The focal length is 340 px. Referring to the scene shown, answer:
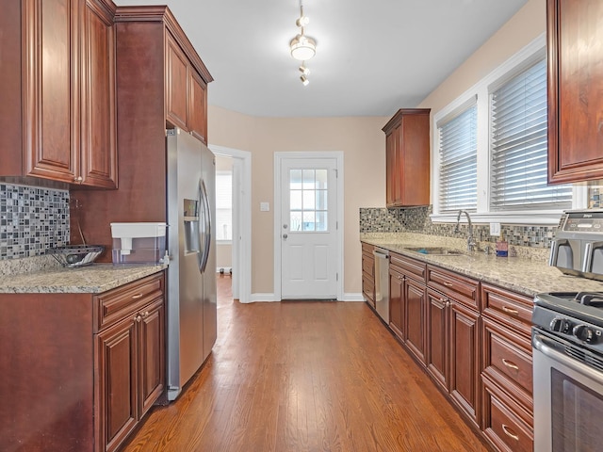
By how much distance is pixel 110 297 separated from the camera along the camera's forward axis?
5.07 ft

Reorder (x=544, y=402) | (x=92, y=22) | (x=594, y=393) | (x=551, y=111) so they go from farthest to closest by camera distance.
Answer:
(x=92, y=22) → (x=551, y=111) → (x=544, y=402) → (x=594, y=393)

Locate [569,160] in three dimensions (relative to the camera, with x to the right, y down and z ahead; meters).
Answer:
(1.21, -0.29, 1.52)

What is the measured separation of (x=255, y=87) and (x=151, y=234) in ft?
7.66

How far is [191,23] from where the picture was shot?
8.20 feet

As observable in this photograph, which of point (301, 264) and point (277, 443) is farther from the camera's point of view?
point (301, 264)

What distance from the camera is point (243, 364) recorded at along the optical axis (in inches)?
107

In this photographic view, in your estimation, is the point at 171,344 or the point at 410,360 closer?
the point at 171,344

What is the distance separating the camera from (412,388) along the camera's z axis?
2.33 m

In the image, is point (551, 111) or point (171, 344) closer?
point (551, 111)

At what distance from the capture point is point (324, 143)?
480 centimetres

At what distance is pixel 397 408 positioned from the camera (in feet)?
6.86

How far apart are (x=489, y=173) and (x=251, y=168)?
299 cm

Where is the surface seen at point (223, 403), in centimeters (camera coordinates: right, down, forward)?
(-50, 113, 215)

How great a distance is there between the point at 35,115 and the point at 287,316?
314 cm

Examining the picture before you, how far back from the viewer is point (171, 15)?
214cm

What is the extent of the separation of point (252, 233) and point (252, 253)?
292mm

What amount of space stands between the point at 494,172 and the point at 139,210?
2.70 metres

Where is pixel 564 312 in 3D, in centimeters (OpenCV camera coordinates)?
(87, 29, 112)

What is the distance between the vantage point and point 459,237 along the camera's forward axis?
324cm

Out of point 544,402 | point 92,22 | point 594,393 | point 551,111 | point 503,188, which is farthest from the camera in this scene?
point 503,188

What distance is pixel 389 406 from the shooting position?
211 centimetres

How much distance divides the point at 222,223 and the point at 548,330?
22.0 feet
